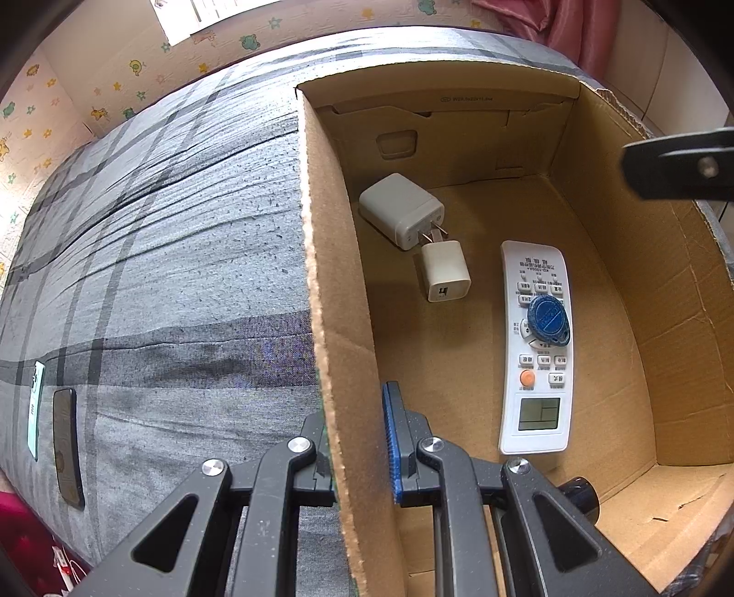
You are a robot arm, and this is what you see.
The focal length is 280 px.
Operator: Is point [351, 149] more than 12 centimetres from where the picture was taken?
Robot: yes
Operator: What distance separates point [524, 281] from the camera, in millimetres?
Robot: Estimated at 155 millimetres.
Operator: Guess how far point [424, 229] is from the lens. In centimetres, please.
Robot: About 18.9 centimetres from the camera.
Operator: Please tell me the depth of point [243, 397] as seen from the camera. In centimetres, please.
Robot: It's 17.8 centimetres away.
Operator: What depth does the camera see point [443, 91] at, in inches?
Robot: 5.4 inches from the camera.
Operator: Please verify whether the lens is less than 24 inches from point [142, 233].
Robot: yes
